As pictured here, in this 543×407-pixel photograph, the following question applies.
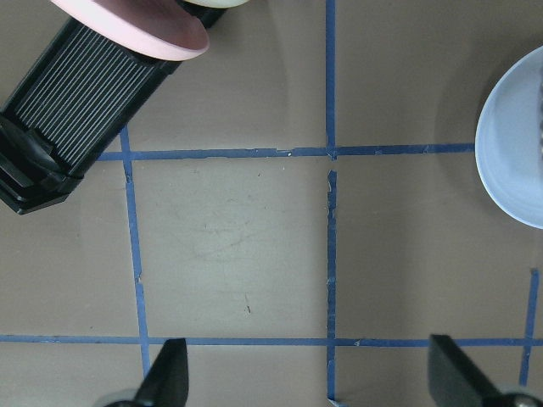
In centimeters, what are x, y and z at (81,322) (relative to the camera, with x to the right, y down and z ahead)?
(-24.9, 15.3, 51.0)

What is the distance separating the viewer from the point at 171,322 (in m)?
0.50

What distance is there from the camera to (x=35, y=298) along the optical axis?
0.51m

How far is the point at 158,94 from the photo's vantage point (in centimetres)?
44.5

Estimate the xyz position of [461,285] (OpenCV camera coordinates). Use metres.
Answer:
(0.226, 0.096, 0.471)

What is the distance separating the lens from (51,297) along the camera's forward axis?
0.51m

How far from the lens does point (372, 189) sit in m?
0.46

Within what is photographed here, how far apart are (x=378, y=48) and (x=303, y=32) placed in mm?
83

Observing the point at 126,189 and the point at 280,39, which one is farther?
the point at 126,189

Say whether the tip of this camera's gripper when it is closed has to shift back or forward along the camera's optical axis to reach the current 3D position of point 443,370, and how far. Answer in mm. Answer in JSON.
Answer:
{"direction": "back", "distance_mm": 28}

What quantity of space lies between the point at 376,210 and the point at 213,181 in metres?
0.19

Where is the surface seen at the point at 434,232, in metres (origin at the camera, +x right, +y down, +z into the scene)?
(0.189, 0.032, 0.461)

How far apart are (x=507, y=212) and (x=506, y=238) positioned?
0.05 meters

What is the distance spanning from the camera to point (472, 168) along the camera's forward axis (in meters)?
0.45

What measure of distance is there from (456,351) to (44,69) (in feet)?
1.56

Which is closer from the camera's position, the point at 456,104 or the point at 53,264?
the point at 456,104

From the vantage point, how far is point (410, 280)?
0.47 meters

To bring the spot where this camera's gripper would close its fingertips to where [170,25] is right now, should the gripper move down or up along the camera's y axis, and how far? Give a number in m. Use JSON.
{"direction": "up", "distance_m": 0.212}

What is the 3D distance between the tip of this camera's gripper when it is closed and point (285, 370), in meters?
0.38

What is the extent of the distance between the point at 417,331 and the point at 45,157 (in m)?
0.48

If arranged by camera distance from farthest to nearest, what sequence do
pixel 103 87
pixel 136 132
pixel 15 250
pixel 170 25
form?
1. pixel 15 250
2. pixel 136 132
3. pixel 103 87
4. pixel 170 25

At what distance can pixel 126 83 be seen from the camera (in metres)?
0.42

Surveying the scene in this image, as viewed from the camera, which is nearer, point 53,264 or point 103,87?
point 103,87

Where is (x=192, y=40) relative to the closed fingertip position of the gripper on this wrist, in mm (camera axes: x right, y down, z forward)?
(-85, -204, 188)

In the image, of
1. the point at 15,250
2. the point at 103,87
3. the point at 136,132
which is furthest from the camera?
the point at 15,250

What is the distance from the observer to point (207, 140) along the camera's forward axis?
17.87 inches

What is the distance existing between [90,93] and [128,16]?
0.595ft
